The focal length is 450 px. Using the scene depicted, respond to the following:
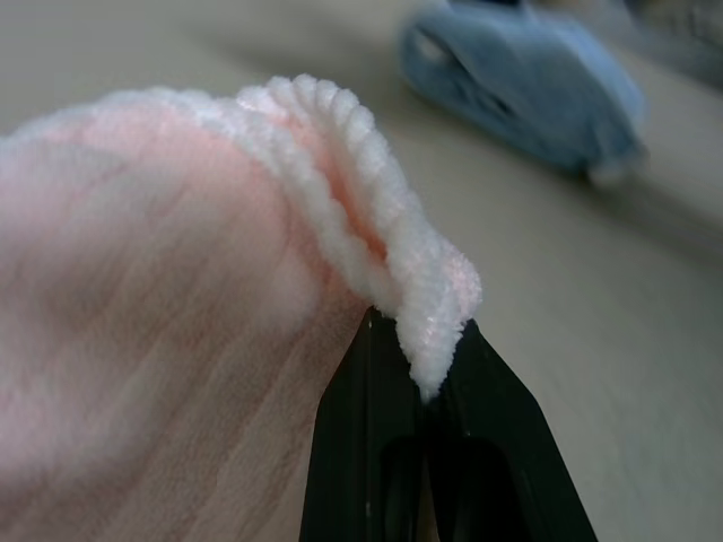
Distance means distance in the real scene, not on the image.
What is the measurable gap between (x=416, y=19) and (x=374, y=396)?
1.049ft

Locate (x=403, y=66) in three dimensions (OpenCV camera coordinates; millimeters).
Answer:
(31, -157, 337)

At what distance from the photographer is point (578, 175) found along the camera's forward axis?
328 millimetres

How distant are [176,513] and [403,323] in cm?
5.0

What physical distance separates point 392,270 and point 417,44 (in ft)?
0.971

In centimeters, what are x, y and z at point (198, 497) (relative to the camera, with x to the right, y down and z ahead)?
(-2.8, 3.9, 7.6)

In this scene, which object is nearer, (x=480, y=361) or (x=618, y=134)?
(x=480, y=361)

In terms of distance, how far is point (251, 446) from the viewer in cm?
8.1

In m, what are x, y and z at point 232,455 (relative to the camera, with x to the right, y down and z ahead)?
(-0.024, 0.033, 0.081)

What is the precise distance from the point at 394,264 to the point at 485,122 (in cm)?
28.8

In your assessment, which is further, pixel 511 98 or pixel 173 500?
pixel 511 98

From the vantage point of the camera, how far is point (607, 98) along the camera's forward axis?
0.278m

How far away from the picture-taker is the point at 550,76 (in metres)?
0.284

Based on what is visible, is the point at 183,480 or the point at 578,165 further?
the point at 578,165

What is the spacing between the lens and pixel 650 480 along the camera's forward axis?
0.182 metres

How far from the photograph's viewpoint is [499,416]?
0.202ft

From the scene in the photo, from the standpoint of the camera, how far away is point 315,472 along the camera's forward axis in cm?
5.7

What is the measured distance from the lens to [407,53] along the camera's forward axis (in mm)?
329

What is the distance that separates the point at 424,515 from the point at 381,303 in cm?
3.3

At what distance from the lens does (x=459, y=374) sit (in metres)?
0.065
